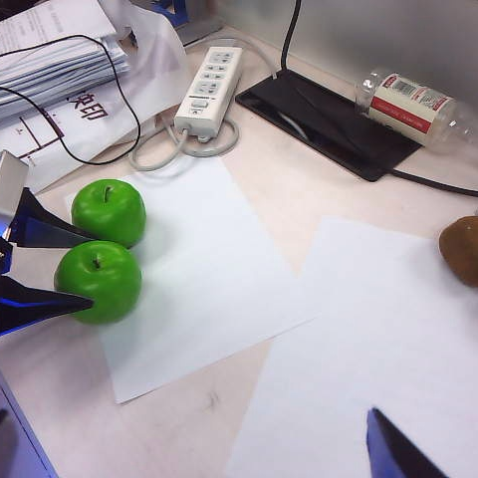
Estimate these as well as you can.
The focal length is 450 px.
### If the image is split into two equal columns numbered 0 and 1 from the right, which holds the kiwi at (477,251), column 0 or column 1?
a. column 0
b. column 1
a

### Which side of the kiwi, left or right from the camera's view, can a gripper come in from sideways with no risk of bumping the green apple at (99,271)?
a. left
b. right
b

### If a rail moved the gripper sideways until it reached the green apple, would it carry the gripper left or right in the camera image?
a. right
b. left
b

